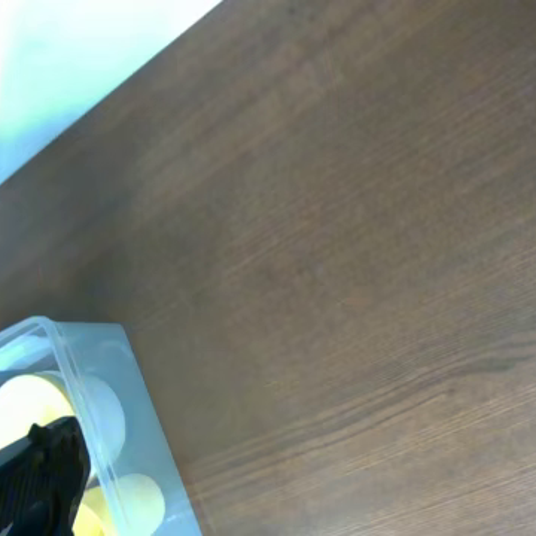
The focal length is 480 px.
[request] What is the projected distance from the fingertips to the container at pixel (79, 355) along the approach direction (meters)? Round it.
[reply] 0.27 meters along the approach axis.
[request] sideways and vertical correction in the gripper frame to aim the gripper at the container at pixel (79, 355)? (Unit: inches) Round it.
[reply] It's 8 inches to the left and 7 inches down.
